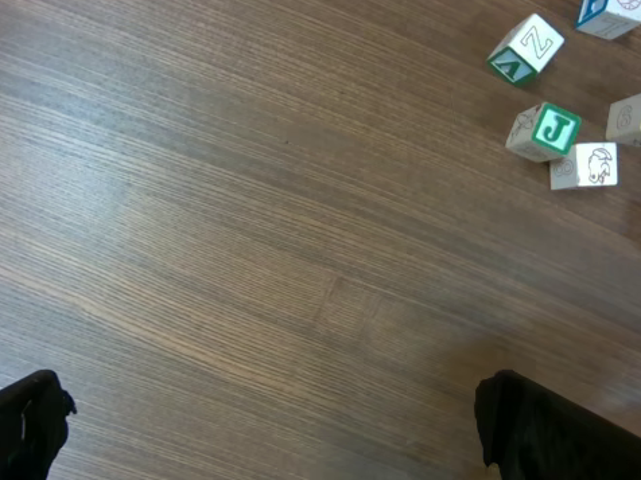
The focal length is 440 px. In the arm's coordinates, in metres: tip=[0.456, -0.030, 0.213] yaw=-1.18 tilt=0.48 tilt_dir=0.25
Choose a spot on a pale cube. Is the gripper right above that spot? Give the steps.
Pale cube: at (533, 42)
Where the gripper would land: (254, 289)
Offset right in the picture ≈ 0.193 m
Offset up in the picture ≈ 0.178 m
Picture right, in the arm's axes = (cos(yaw), sin(yaw)) = (cos(-1.18), sin(-1.18)) = (0.381, -0.925)
Picture up, in the arm's axes = (-sin(yaw), cos(yaw)) = (0.925, 0.381)
Move = offset right × picture right + offset up × picture up = 0.193 × (0.381, -0.925) + 0.178 × (0.925, 0.381) = (0.238, -0.111) m
Goal = tip + move = (0.456, -0.030) + (0.238, -0.111) = (0.694, -0.141) m
Distance to move = √(0.238² + (-0.111)²) = 0.263 m
Lined up (within 0.02 m)? 0.263 ≥ 0.02, so no
